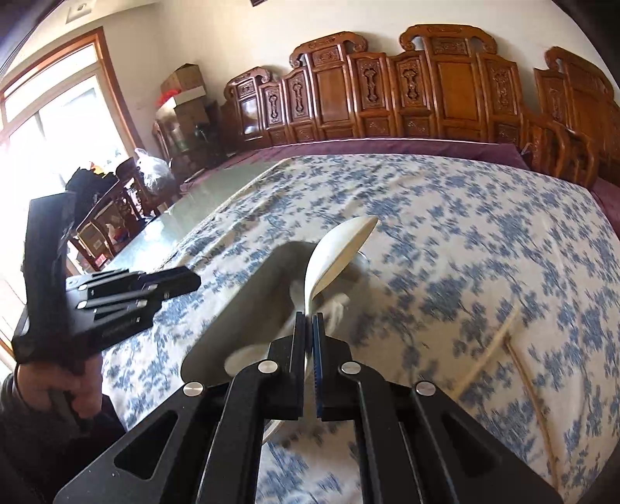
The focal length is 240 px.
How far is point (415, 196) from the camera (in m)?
0.399
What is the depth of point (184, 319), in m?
0.323
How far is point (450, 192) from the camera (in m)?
0.380
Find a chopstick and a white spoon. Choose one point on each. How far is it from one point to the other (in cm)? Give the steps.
Chopstick: pixel (505, 333), depth: about 17.6 cm
White spoon: pixel (337, 255), depth: about 12.5 cm
Gap in the image plane: about 20.3 cm
Depth gap = 17.6 - 12.5 = 5.1 cm
Total distance = sqrt(gap in the image plane^2 + depth gap^2) = sqrt(20.3^2 + 5.1^2) = 20.9 cm
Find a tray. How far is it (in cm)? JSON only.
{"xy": [248, 306], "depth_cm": 26.9}
